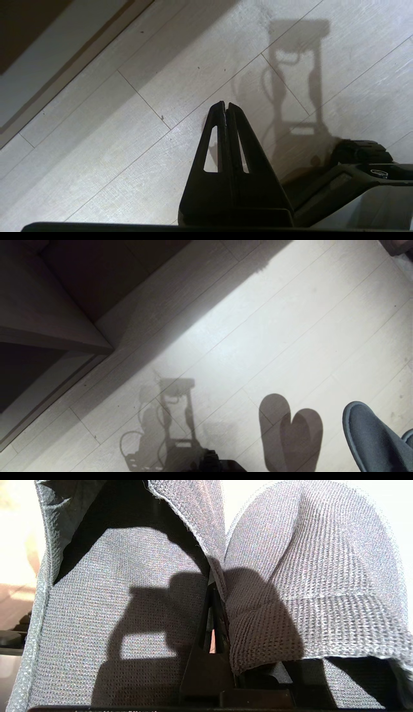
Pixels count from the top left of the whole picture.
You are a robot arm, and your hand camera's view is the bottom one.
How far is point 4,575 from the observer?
48.9cm

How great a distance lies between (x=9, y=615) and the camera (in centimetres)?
50.7

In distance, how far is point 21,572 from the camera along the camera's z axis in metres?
0.49

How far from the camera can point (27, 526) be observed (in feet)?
1.55

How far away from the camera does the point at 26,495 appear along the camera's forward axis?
0.46 metres

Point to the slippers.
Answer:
(290, 576)
